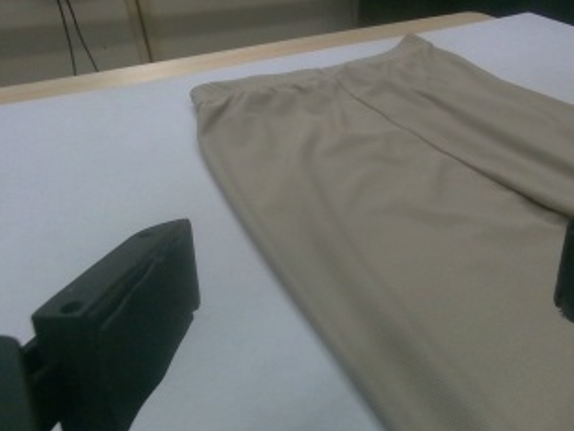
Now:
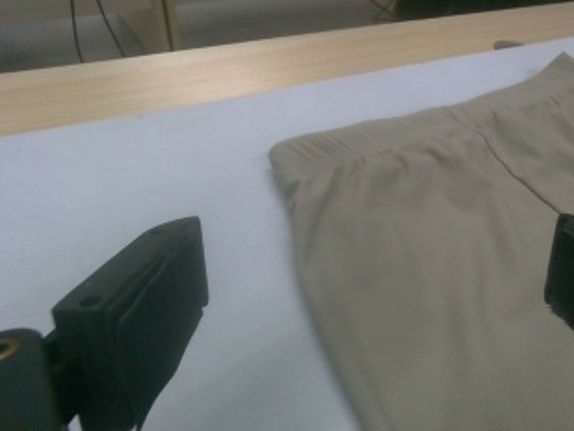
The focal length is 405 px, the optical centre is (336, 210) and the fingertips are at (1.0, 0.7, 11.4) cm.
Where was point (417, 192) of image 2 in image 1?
[280, 104]
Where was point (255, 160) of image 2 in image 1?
[180, 98]
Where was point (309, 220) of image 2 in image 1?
[207, 117]
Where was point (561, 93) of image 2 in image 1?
[405, 56]
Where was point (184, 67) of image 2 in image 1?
[145, 72]
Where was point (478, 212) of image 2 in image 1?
[323, 115]
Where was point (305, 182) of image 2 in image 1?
[207, 102]
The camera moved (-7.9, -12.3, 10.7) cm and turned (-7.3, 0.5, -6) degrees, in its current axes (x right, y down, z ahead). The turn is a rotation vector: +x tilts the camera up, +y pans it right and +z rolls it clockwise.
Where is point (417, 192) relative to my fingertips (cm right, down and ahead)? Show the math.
Same point in image 1: (280, 104)
Lens distortion: small
With the camera's turn undone = (280, 104) rotated by (7.3, -0.5, 6) degrees = (289, 41)
Parallax in y = 41 − 192 = -151 px
Pixels from centre = 41 − 210 = -169 px
Depth = (focal length × move down − pixels from centre × move ahead) / parallax = (405 × (-12.3) − (-169) × 10.7) / (-151) = (-4981.5 − (-1808.3)) / (-151) = -3173.2 / (-151) = 21.0 cm
Right of the camera = (x − centre x) × depth / focal length = (417 − 336) × 21.0 / 405 = 4.2 cm
Down from the camera = (y − centre y) × depth / focal length = (192 − 210) × 21.0 / 405 = -0.9 cm
Offset = (right, down, depth) − fingertips = (4.2, -0.9, 21.0) − (1.0, 0.7, 11.4) = (3.2, -1.6, 9.6) cm
Between the fingers? no
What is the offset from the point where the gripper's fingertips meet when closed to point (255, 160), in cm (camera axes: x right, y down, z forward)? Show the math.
Same point in image 1: (180, 98)
Lens distortion: small
With the camera's turn undone = (180, 98) rotated by (7.3, -0.5, 6) degrees = (184, 23)
Parallax in y = 23 − 160 = -137 px
Pixels from centre = 23 − 210 = -187 px
Depth = (focal length × move down − pixels from centre × move ahead) / parallax = (405 × (-12.3) − (-187) × 10.7) / (-137) = (-4981.5 − (-2000.9)) / (-137) = -2980.6 / (-137) = 21.8 cm
Right of the camera = (x − centre x) × depth / focal length = (255 − 336) × 21.8 / 405 = -4.4 cm
Down from the camera = (y − centre y) × depth / focal length = (160 − 210) × 21.8 / 405 = -2.7 cm
Offset = (right, down, depth) − fingertips = (-4.4, -2.7, 21.8) − (1.0, 0.7, 11.4) = (-5.4, -3.4, 10.4) cm
Between the fingers? no
